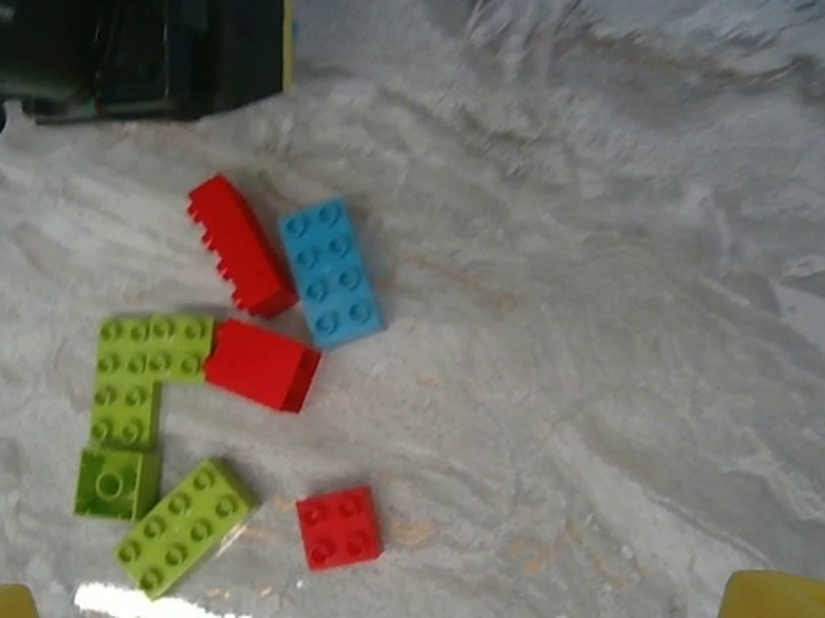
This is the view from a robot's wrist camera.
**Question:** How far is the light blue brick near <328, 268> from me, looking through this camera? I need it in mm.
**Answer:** 316 millimetres.

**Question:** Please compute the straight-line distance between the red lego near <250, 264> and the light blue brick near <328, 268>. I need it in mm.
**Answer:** 35 millimetres.

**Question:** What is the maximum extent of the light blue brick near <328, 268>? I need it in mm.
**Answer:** 65 millimetres.

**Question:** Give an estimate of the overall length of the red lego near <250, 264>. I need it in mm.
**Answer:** 69 millimetres.

